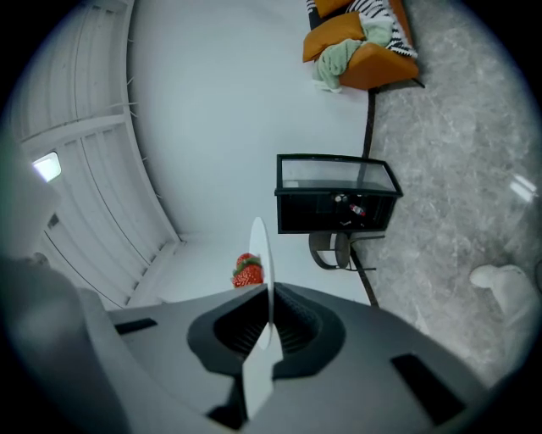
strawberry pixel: column 248, row 271
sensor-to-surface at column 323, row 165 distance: 94.6 cm.
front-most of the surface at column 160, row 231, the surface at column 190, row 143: The surface at column 190, row 143.
